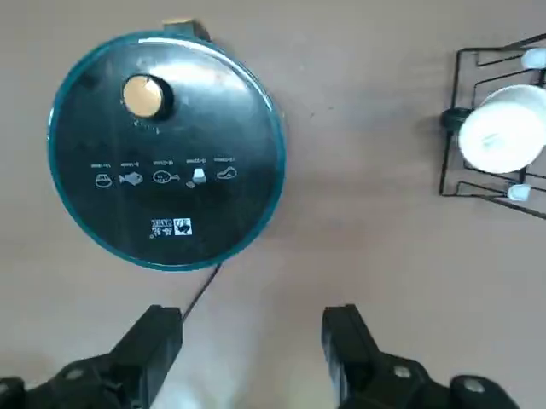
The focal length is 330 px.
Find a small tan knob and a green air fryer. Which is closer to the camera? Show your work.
Small tan knob: pixel (146, 95), depth ≈ 25.3 cm
Green air fryer: pixel (166, 149), depth ≈ 28.3 cm
Comparison: 25.3 < 28.3
Answer: small tan knob
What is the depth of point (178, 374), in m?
0.652
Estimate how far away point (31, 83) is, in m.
0.522
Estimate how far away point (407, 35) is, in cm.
49.2
